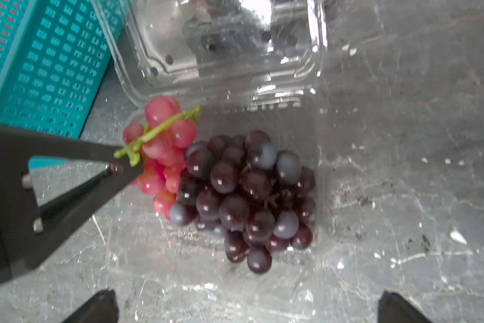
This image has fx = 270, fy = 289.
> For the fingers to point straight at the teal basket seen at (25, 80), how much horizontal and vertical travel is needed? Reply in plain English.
To aim the arm at the teal basket, jog it 0.213 meters left and 0.028 meters up.
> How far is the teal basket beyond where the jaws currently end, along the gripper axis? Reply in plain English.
The approach-axis offset between the TCP and the teal basket is 0.189 meters.
